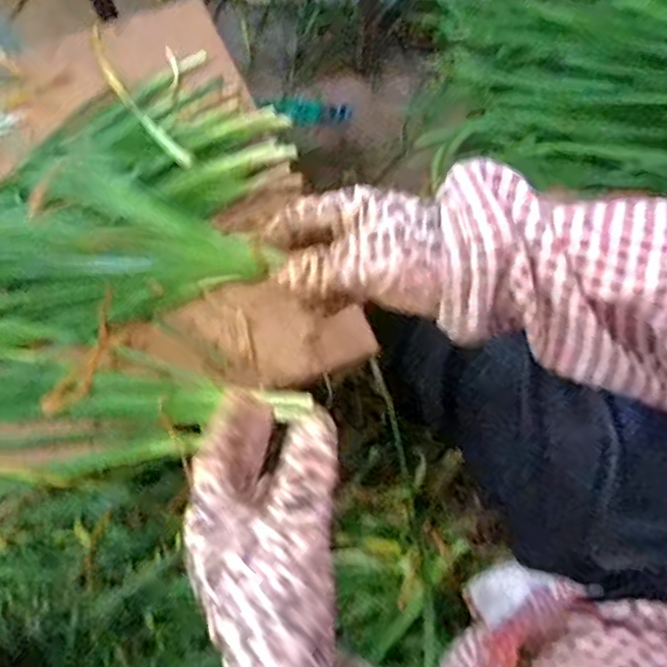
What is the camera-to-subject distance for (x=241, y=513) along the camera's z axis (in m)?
0.306

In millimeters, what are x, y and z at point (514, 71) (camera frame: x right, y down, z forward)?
(163, -243, 588)

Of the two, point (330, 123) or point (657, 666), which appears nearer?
point (657, 666)

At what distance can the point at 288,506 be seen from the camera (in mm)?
297

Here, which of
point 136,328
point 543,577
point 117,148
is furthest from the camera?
point 117,148

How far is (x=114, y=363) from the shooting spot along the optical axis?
526 millimetres

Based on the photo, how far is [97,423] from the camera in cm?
51.6

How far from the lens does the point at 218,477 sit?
1.037 ft

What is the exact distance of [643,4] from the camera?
58.8cm

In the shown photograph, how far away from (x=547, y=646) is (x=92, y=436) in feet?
1.126

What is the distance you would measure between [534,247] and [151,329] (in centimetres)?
34.3

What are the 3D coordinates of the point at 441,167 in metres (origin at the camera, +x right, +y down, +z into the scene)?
(0.095, -0.153, 0.582)

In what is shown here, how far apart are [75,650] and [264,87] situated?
39.21 inches

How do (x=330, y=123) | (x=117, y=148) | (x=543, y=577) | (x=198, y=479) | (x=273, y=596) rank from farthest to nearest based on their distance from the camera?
1. (x=330, y=123)
2. (x=117, y=148)
3. (x=543, y=577)
4. (x=198, y=479)
5. (x=273, y=596)

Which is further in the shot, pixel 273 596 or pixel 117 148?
pixel 117 148

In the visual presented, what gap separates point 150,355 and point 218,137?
228 millimetres

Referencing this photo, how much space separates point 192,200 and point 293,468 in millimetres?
381

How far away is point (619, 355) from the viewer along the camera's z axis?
34.5cm

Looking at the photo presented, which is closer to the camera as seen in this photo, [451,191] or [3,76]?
[451,191]

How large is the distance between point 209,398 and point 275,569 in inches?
9.55

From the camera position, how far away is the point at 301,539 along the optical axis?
292 mm

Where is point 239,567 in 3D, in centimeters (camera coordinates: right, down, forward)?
(-4.3, 10.0, 28.9)

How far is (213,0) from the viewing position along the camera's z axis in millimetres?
1278
